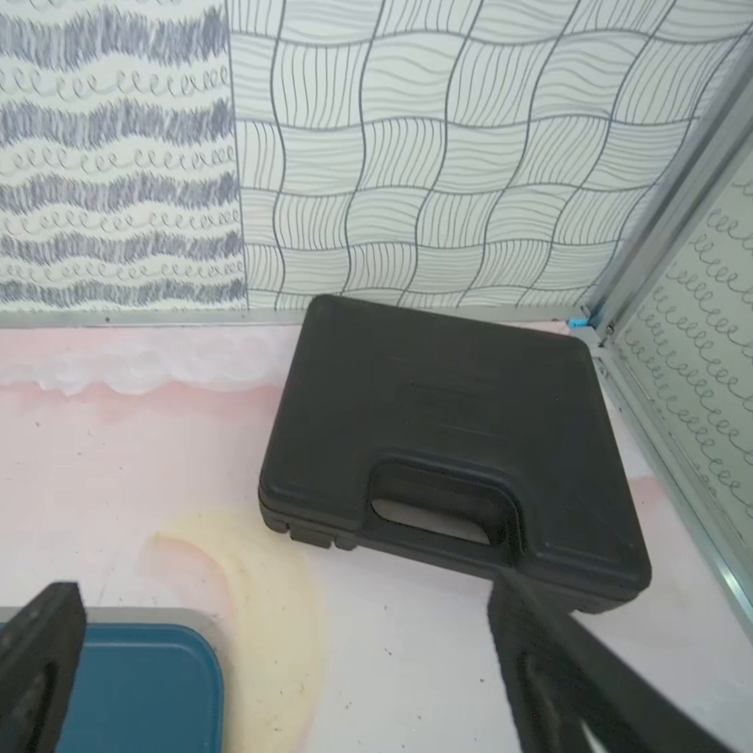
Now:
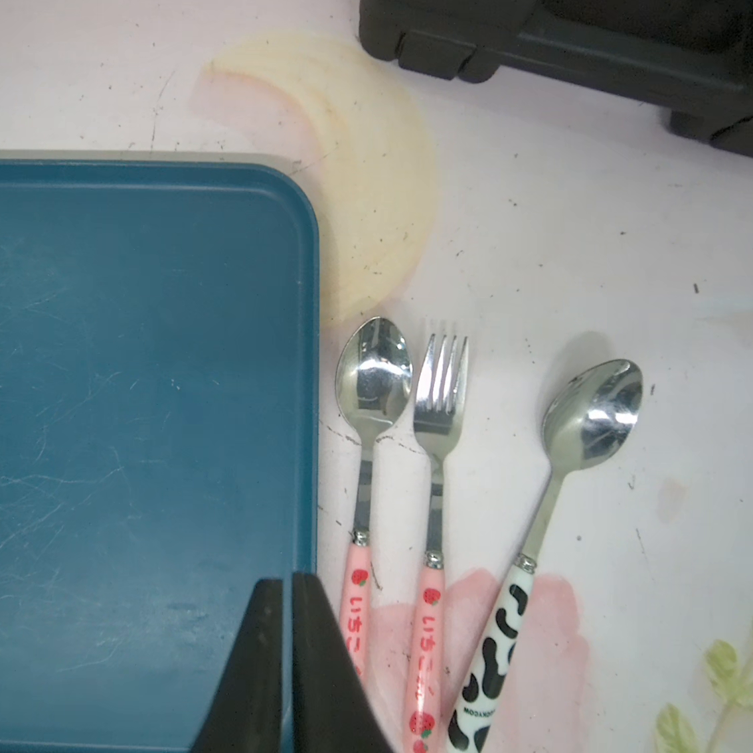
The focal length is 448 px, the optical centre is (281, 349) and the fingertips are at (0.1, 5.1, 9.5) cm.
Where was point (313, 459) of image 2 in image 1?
out of view
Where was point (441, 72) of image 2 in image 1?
[320, 543]
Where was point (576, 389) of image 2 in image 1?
out of view
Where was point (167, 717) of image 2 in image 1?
out of view
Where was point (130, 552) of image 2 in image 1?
out of view
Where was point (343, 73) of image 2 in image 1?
[253, 539]
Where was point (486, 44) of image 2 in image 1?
[343, 534]
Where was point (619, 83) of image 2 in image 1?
[441, 562]
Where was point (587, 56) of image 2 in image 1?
[411, 547]
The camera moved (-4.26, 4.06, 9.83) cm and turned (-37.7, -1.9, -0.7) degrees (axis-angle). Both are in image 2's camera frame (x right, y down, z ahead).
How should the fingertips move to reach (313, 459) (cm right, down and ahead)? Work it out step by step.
Match in image 1: out of view, so can't triangulate
Depth by eye ≈ 21.1 cm
Right of the camera ≈ 1.5 cm
Down from the camera ≈ 4.8 cm
Offset = (right, down, depth) − fingertips = (1.5, 4.8, 21.1) − (0.1, 5.1, 9.5) = (1.4, -0.3, 11.6) cm
Would the fingertips close on that exact spot? no
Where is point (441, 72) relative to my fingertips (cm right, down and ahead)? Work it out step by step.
Match in image 1: (320, 543)
Lens distortion: small, but non-square pixels can throw off triangulation
Depth by eye ≈ 22.6 cm
Right of the camera ≈ 8.1 cm
Down from the camera ≈ -13.1 cm
Offset = (right, down, depth) − fingertips = (8.1, -13.1, 22.6) − (0.1, 5.1, 9.5) = (8.0, -18.2, 13.1) cm
Would the fingertips close on that exact spot? no
